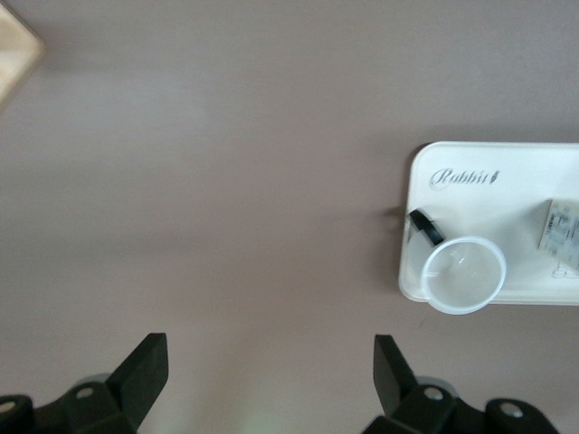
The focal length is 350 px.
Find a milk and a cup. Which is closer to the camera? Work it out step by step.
Milk: pixel (565, 227), depth ≈ 42.8 cm
Cup: pixel (462, 274), depth ≈ 47.5 cm
Comparison: 42.8 < 47.5
Answer: milk
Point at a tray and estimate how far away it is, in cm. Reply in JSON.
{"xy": [506, 173], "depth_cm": 44.9}
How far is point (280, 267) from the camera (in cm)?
50.1
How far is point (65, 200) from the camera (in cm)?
48.2
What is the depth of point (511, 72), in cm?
42.1
